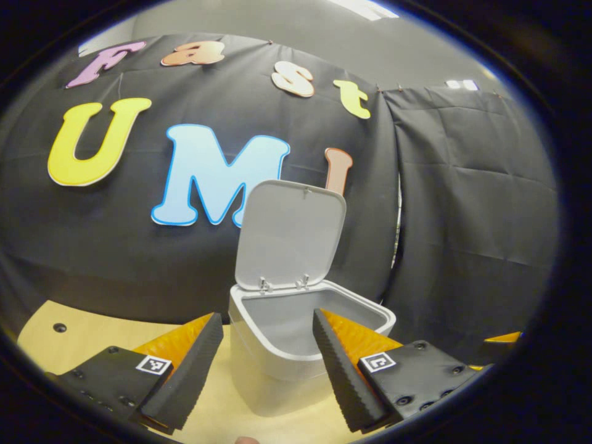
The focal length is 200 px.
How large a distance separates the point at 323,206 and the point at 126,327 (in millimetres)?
707

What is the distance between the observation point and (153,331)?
400mm

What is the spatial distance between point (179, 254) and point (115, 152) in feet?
1.404

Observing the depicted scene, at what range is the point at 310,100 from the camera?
0.734 meters

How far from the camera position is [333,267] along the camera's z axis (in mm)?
797

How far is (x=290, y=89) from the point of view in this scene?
67.4cm

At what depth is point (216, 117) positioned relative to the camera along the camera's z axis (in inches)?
20.97

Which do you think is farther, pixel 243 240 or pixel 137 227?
pixel 137 227

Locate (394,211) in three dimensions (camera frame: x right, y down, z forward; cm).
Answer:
(54.8, -6.6, 99.3)

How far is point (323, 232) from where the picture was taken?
409 mm

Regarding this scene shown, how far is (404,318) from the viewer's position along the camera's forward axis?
0.740 metres

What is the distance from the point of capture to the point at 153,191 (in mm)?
456

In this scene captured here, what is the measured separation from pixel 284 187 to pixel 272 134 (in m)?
0.422

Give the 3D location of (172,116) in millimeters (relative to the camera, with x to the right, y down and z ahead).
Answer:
(-373, -392, 454)

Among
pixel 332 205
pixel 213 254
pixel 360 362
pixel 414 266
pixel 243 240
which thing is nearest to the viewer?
pixel 360 362

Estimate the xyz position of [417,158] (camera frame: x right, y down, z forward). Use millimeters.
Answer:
(711, -411, 927)

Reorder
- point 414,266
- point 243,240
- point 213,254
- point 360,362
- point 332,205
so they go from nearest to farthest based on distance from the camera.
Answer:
point 360,362 < point 243,240 < point 332,205 < point 213,254 < point 414,266

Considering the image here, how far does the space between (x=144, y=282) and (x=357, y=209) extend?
2.973 ft

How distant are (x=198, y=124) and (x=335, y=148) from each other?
1.851 ft

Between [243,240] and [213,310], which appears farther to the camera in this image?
[213,310]

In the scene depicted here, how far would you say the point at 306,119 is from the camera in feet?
2.370

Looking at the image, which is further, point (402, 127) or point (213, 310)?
point (402, 127)

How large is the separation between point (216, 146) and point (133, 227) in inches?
14.91
